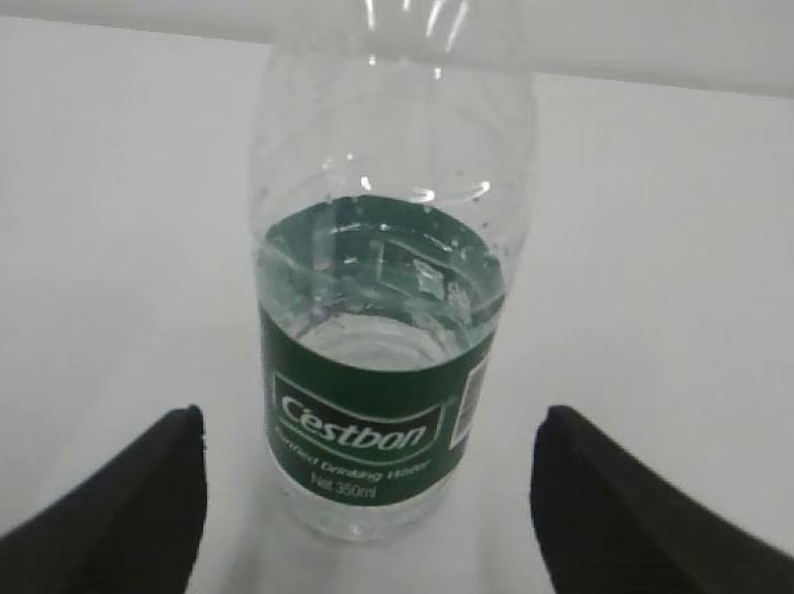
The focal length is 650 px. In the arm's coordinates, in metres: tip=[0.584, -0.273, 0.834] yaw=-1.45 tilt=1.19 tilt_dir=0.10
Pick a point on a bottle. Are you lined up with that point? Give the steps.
Bottle: pixel (393, 146)
Spot straight below the gripper: (344, 588)
Gap right in the picture ~ 0.024 m
Gap up in the picture ~ 0.231 m
Picture right, in the arm's axes = (cos(yaw), sin(yaw)) = (cos(-1.45), sin(-1.45)) = (0.121, -0.993)
Picture up, in the arm's axes = (-sin(yaw), cos(yaw)) = (0.993, 0.121)
Move = gap right * picture right + gap up * picture up = 0.024 * (0.121, -0.993) + 0.231 * (0.993, 0.121) = (0.232, 0.004) m
Goal = tip + move = (0.584, -0.273) + (0.232, 0.004) = (0.816, -0.269) m
Distance to move = sqrt(0.232**2 + 0.004**2) = 0.232 m
Lined up (within 0.02 m)? 0.232 >= 0.02, so no
